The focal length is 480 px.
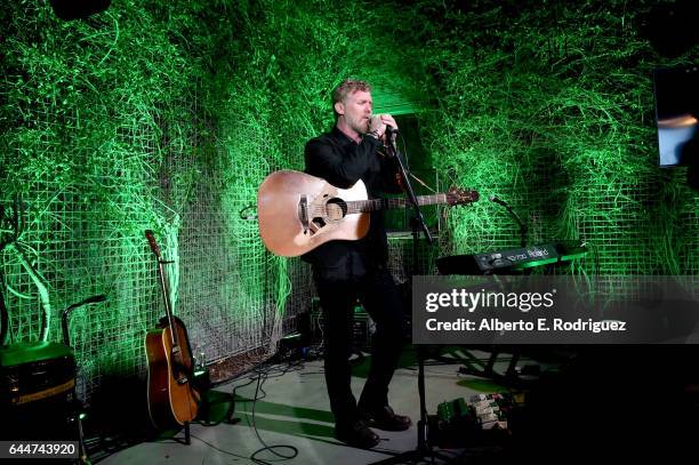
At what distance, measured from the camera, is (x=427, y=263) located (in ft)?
17.4

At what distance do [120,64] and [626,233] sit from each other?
14.0 feet

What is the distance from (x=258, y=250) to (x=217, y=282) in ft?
1.96

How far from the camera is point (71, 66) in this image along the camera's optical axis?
300 centimetres

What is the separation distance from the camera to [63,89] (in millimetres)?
2979

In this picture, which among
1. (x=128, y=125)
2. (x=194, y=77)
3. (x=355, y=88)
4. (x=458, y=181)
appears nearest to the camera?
(x=355, y=88)

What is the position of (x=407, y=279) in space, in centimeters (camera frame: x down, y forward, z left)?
(50, 512, -62)

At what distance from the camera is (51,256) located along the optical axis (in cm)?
295

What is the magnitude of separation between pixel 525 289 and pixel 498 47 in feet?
7.88

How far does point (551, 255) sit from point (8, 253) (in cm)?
362

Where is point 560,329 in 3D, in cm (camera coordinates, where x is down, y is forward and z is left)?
(89, 438, -193)

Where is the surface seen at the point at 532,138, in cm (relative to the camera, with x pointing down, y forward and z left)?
(-89, 456, -175)

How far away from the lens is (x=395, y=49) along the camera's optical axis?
5.23 m

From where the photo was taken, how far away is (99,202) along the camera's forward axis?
10.4 feet

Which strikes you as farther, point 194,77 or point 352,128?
point 194,77

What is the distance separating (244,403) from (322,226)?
1558 mm

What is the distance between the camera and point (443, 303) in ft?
14.6

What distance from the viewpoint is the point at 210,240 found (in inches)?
165

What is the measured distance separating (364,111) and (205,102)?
1890 millimetres

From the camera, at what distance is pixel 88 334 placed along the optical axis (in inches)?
123

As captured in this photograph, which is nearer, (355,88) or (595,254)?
(355,88)

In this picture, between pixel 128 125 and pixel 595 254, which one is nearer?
pixel 128 125

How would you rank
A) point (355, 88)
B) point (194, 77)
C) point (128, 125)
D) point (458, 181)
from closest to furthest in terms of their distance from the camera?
point (355, 88), point (128, 125), point (194, 77), point (458, 181)
